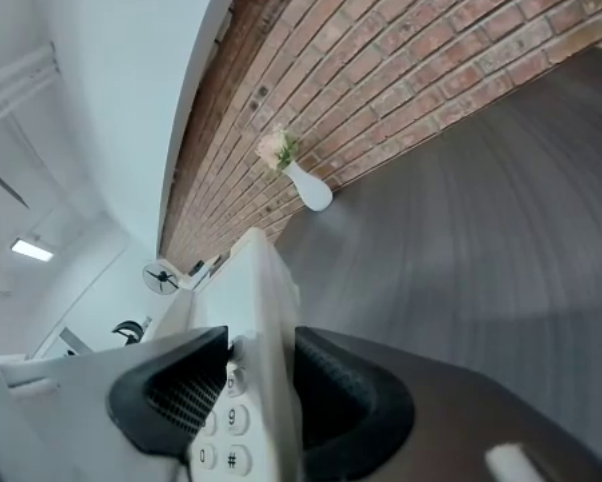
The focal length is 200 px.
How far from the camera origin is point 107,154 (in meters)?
1.120

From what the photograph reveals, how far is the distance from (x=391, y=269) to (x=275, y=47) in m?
0.680

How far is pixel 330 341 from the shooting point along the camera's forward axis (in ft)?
0.277

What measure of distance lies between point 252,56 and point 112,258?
418.3 centimetres

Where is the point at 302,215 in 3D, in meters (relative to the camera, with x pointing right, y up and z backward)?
(0.007, 0.113, -0.902)

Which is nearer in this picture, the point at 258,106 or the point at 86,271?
the point at 258,106

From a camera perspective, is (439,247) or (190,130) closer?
(439,247)

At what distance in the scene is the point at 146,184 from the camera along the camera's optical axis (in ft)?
3.943

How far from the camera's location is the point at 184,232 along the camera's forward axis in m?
1.965

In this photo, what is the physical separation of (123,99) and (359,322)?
131.5 centimetres

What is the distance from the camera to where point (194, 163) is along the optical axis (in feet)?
3.384

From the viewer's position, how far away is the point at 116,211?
7.710 ft

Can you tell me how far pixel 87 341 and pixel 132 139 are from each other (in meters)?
4.221

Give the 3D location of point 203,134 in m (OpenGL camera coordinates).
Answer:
(-0.462, 0.528, -0.836)

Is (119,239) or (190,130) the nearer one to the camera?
(190,130)

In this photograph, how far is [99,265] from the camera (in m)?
2.650

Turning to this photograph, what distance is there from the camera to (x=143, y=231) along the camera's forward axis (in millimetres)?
2339

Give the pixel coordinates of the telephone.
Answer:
(254,409)
